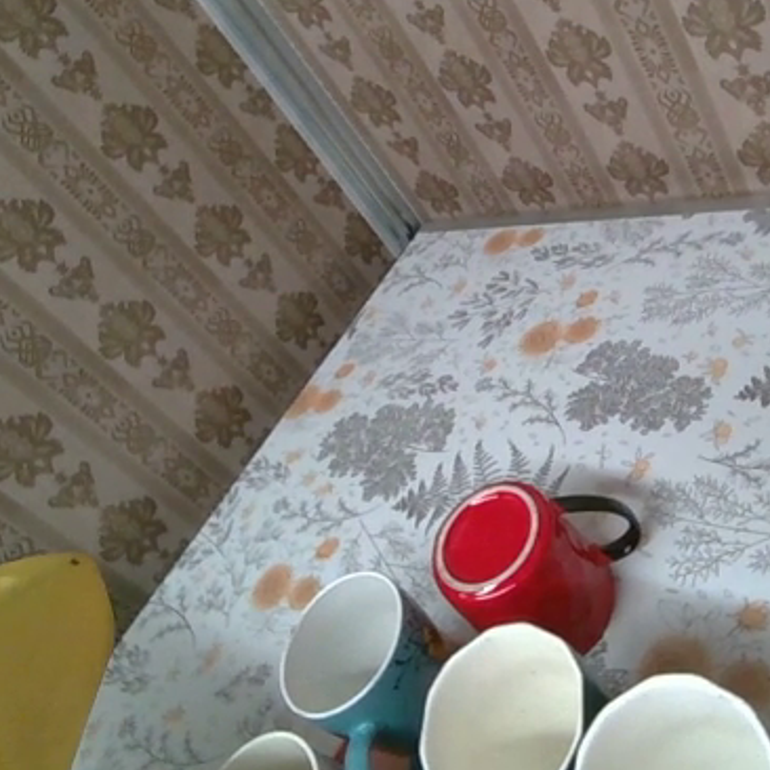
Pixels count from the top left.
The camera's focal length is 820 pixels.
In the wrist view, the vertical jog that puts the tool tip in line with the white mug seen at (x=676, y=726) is 240 millimetres down.
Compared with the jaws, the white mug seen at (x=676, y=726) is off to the right.
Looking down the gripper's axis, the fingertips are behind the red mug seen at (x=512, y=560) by 281 millimetres.
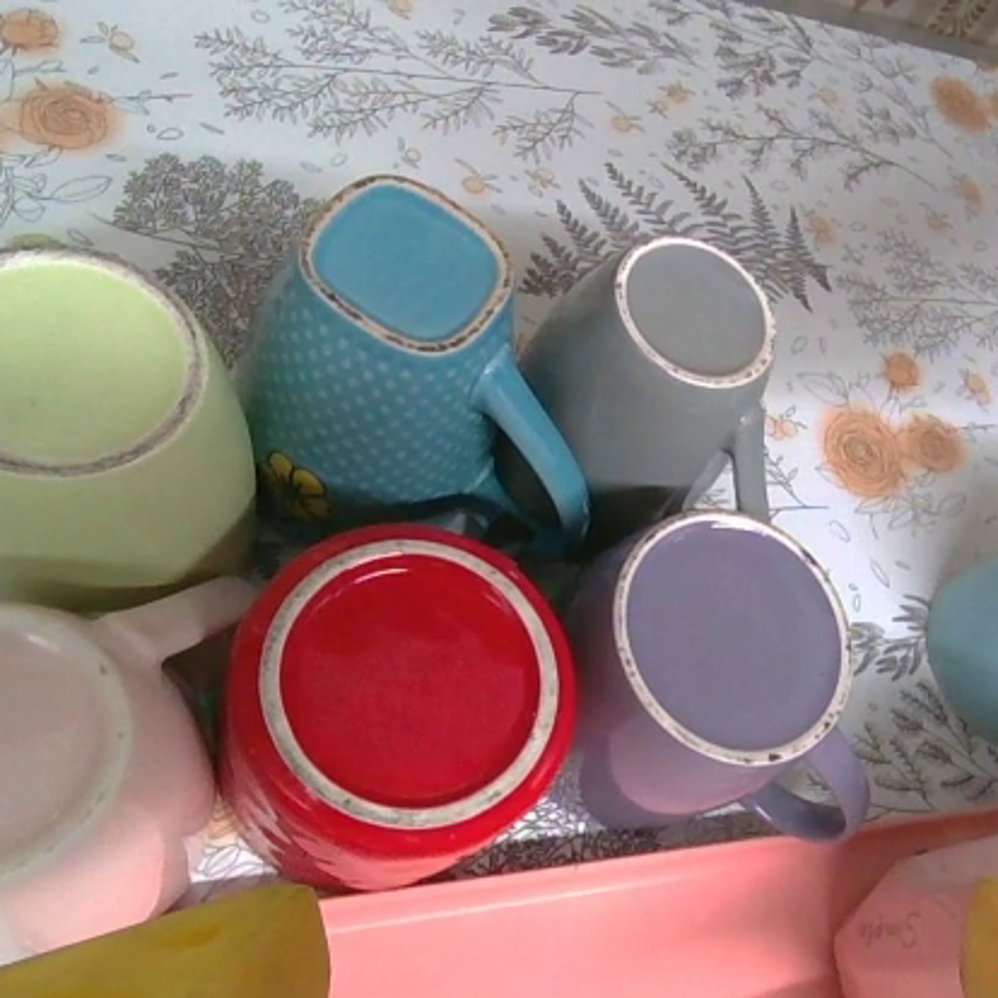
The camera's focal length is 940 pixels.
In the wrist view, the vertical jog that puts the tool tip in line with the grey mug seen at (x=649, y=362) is 13 millimetres up.
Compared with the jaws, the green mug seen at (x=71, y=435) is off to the left.
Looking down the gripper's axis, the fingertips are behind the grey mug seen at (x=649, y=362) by 189 millimetres.
